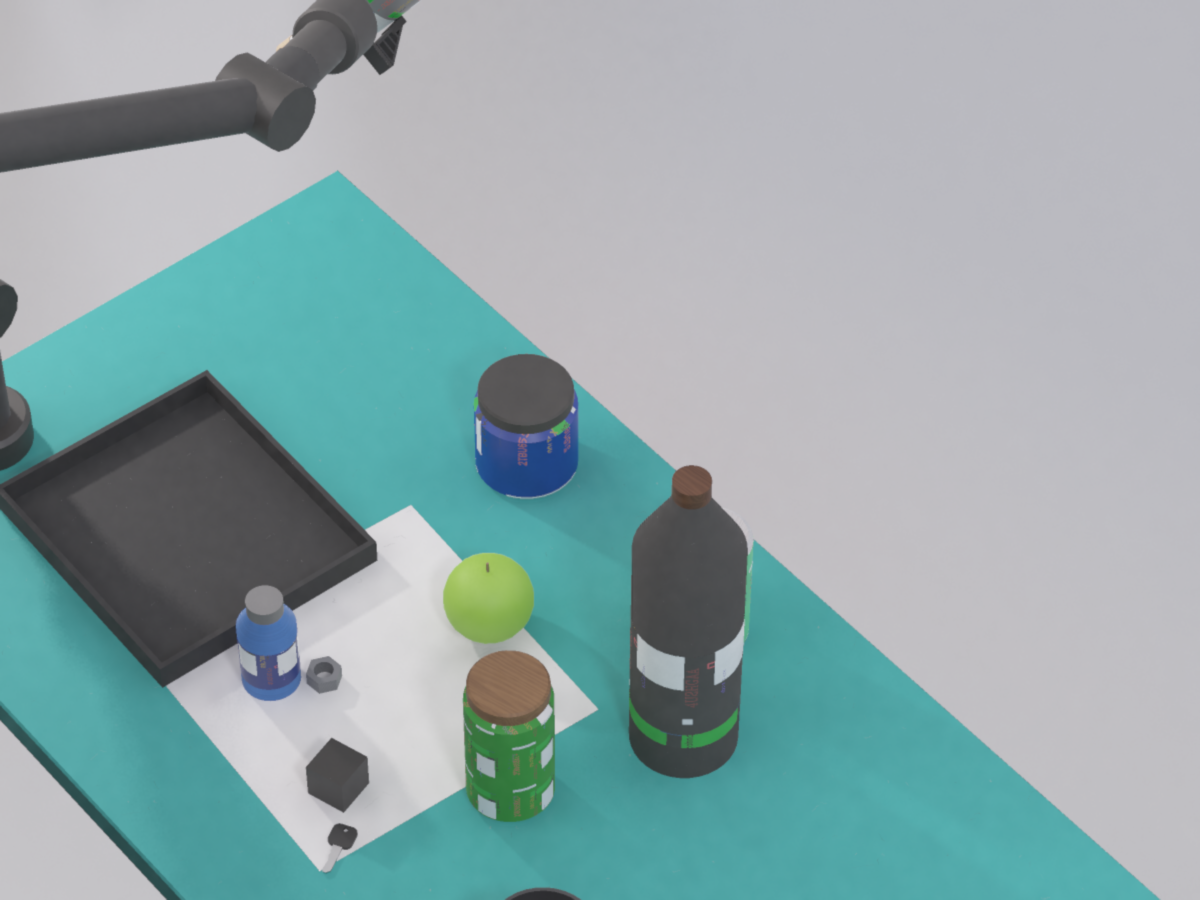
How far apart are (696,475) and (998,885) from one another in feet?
1.379

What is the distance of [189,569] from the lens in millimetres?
3237

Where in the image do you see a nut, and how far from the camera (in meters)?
(324, 667), 3.165 meters

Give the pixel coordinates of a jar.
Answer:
(526, 426)

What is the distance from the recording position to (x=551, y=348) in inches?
183.06

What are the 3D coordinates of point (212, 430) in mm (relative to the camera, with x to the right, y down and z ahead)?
(-331, -17, 3338)

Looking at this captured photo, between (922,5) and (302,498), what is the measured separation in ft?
6.502

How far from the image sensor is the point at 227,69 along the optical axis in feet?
10.636

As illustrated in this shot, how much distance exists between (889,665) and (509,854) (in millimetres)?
359

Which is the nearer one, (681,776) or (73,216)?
(681,776)

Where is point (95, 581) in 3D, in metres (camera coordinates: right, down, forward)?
(-0.416, 0.109, 3.228)

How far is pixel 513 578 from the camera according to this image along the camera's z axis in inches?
124.16

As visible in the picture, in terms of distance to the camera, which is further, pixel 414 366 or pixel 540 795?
pixel 414 366

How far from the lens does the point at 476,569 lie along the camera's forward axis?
10.349 ft

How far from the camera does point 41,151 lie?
121.51 inches

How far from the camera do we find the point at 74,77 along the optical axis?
495.4 cm

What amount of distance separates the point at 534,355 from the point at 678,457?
4.195ft

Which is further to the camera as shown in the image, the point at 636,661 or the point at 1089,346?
the point at 1089,346

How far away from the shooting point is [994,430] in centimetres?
456.7
